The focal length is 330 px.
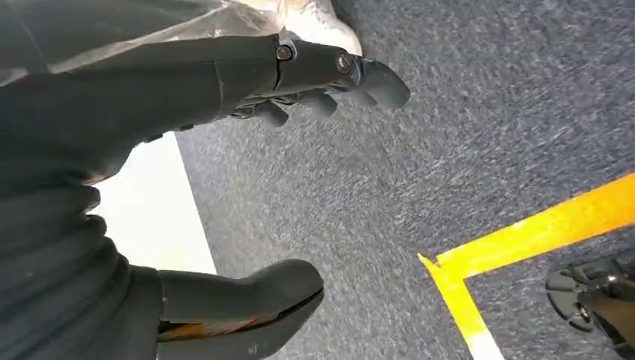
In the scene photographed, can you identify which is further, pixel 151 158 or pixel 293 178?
pixel 151 158

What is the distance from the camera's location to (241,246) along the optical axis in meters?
1.368

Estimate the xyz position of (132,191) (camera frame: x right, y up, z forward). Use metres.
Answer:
(-0.932, -0.048, 1.636)

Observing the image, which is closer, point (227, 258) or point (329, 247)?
point (329, 247)

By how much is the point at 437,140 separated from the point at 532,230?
0.788ft

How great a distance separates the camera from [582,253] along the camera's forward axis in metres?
0.506

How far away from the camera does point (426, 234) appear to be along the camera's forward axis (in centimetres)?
71.3

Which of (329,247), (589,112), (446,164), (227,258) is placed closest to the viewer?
(589,112)

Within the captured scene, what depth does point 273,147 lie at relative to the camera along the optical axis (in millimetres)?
1140

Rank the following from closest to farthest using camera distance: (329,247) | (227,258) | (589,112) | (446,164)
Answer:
(589,112)
(446,164)
(329,247)
(227,258)

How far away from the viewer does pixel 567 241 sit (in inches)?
20.42

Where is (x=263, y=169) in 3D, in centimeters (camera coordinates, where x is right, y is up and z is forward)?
(-19.2, 4.8, 119.5)

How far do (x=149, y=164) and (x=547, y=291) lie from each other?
5.793 ft

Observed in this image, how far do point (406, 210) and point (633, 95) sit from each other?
1.384ft

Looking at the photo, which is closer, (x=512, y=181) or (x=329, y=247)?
(x=512, y=181)

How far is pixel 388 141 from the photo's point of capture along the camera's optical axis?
0.771 meters

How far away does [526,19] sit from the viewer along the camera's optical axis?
0.537m

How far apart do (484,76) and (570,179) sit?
22.7cm

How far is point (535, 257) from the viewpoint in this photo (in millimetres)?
555

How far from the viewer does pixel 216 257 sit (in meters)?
1.558

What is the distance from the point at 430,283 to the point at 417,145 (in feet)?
0.997

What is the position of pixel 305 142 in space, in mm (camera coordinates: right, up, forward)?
(-35, 123, 1005)

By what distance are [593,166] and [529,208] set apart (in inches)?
4.38
